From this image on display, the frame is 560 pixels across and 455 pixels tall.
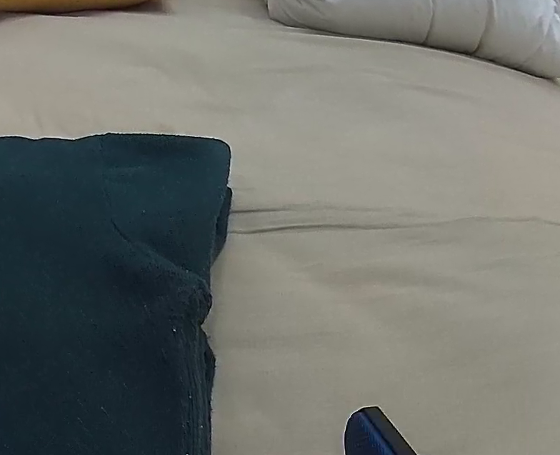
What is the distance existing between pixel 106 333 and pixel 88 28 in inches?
21.00

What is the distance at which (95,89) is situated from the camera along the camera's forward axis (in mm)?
382

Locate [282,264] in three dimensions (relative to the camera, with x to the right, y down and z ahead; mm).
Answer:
(1, 20, 243)

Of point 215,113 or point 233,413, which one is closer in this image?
point 233,413

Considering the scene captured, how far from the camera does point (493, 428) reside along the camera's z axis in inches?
7.34

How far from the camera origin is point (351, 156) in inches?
13.48

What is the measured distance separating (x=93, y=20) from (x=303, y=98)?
38.2cm

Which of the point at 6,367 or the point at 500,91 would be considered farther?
the point at 500,91

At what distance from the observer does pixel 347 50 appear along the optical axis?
543 mm

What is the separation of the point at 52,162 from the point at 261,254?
14.0 centimetres

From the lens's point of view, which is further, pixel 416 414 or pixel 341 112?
pixel 341 112

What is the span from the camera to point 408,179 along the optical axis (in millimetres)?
333

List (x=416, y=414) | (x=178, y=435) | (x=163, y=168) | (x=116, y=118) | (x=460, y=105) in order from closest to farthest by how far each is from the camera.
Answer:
(x=178, y=435) → (x=416, y=414) → (x=163, y=168) → (x=116, y=118) → (x=460, y=105)

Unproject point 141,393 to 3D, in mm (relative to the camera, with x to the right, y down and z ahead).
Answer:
(-49, 60, 147)

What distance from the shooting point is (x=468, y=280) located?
0.261 metres

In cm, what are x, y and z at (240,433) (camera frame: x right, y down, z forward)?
(-1.3, 8.3, 16.6)

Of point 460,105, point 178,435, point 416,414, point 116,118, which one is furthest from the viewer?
point 460,105

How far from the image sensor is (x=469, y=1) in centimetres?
55.8

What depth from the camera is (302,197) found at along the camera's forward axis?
29.2cm

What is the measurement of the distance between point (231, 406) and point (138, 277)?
6.9 centimetres

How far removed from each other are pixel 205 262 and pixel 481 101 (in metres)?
0.471

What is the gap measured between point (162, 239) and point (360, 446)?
0.137 m

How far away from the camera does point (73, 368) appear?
15.0cm
